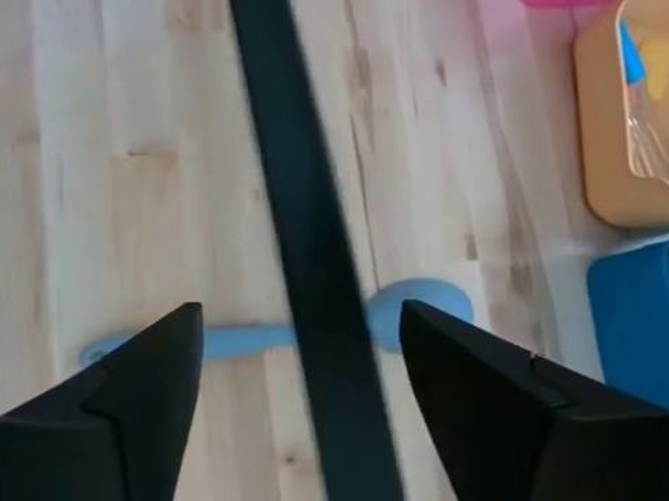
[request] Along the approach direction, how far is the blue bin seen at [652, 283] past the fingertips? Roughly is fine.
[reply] 18 centimeters
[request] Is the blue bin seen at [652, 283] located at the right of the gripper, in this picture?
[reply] yes
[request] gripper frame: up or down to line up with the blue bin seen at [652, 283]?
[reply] down
